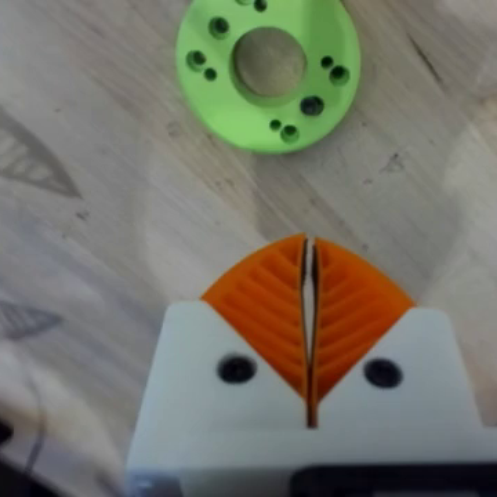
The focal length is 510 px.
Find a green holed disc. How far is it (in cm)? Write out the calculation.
Location: (269, 124)
Edge pixels: (178, 76), (358, 76)
Size in the image = 358 - 178 = 180 px
Physical size ~ 8.7 cm
Distance from the camera = focal length * physical size / size in the image = 510 * 8.7 / 180 = 24.6 cm
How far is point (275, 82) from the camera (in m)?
0.263
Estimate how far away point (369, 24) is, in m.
0.252
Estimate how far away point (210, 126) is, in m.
0.259
